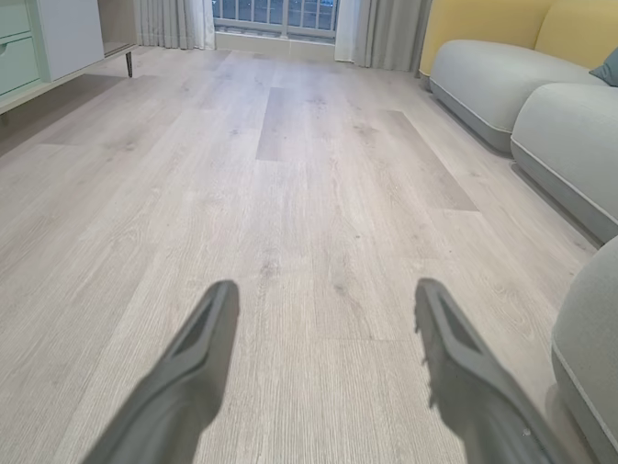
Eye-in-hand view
Relative to the camera, the spot at pixel (129, 179) sits at a depth of 4.5 ft.
The estimated depth of the spot at pixel (323, 10) from the camera is 11.8 ft.
Between the spot at pixel (411, 119) and the spot at pixel (304, 130), the one lying at greater depth is the spot at pixel (411, 119).
In camera coordinates, the spot at pixel (495, 72) has a depth of 6.1 ft.
The range from the camera to the spot at pixel (98, 58) is 6.4 ft.
